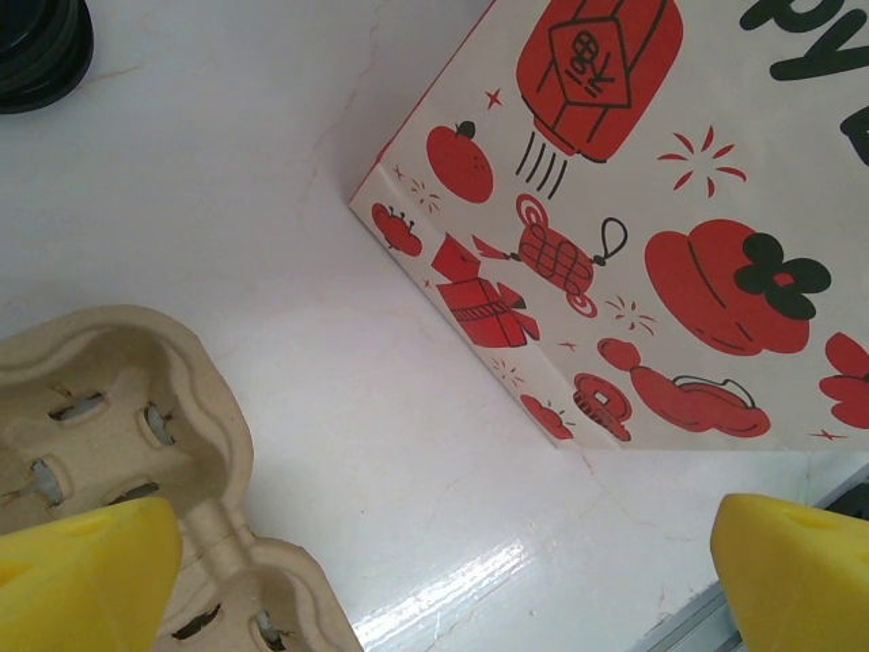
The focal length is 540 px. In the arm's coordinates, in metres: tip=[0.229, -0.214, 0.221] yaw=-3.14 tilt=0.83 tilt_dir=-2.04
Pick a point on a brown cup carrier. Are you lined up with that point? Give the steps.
Brown cup carrier: pixel (118, 410)
Spot straight below the gripper: (267, 492)
Error right in the image ≈ -0.070 m
Error up in the image ≈ 0.036 m
Image right, in the arm's axes = (cos(yaw), sin(yaw)) = (cos(-3.14), sin(-3.14)) = (-1.000, -0.002)
Image up, in the arm's axes = (-sin(yaw), cos(yaw)) = (0.002, -1.000)
Move = error right × image right + error up × image up = -0.070 × (-1.000, -0.002) + 0.036 × (0.002, -1.000) = (0.070, -0.036) m
New position = tip + move = (0.229, -0.214) + (0.070, -0.036) = (0.299, -0.250) m
Length of the move = √(0.070² + (-0.036)²) = 0.079 m
Lined up (within 0.02 m)? 0.079 ≥ 0.02, so no
